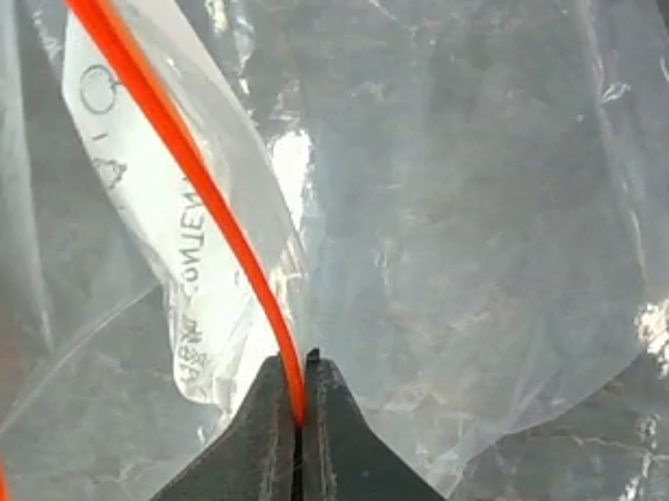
What's the camera depth reading for pixel (511, 90)? Report lengths in cm. Digits only. -> 28.8
What's the camera depth reading for pixel (405, 274)? Report lengths in cm. Digits only. -> 30.6
What's the camera depth reading for pixel (600, 289)? Report lengths in cm. Digits only. -> 28.6
What's the camera depth reading for pixel (211, 465)? Report lengths in cm. Digits only. -> 9.5
What's the camera depth reading for pixel (594, 103)? Report lengths in cm. Digits only. -> 28.1
